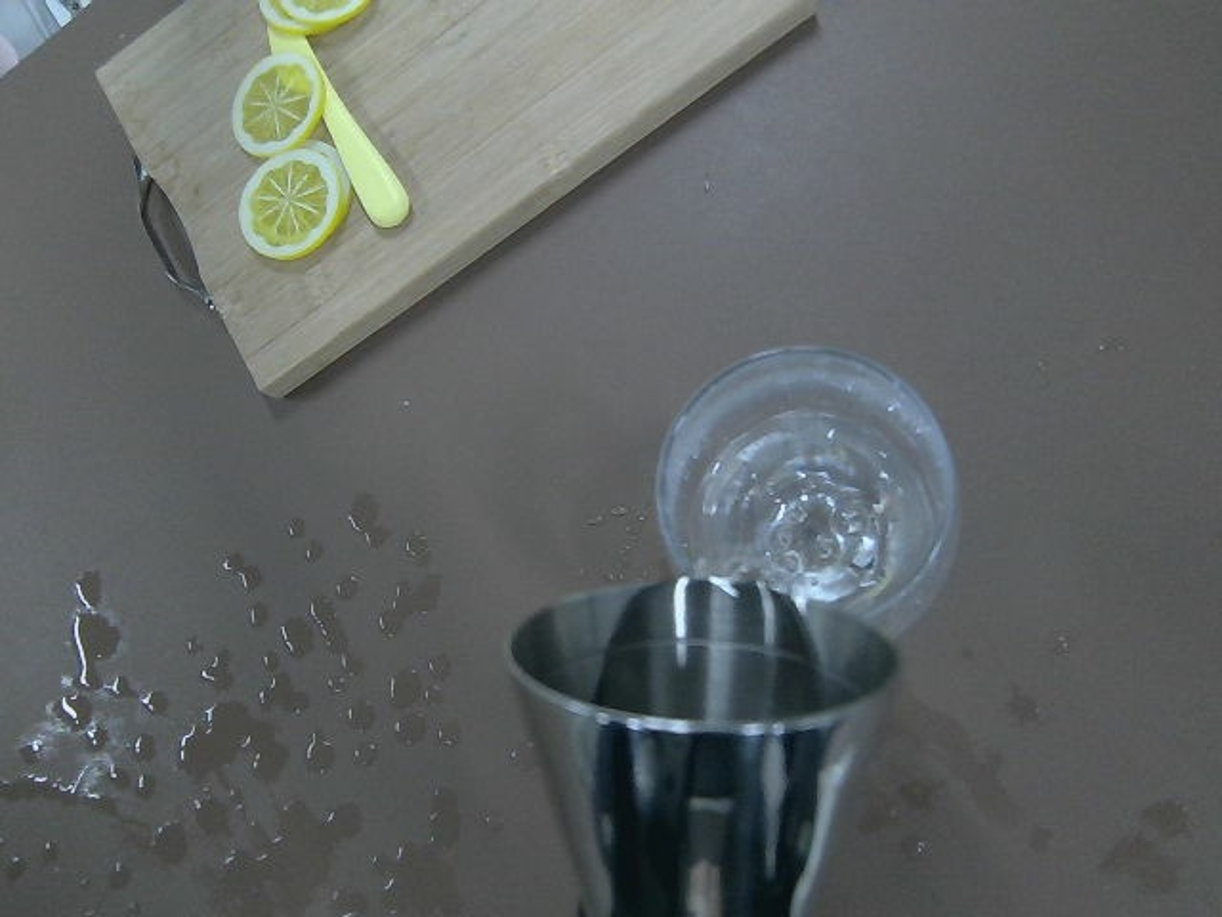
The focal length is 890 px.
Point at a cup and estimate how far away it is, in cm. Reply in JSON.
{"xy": [690, 816], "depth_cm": 22.2}
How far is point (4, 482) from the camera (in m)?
0.490
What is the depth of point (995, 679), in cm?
35.1
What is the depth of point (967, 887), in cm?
34.0
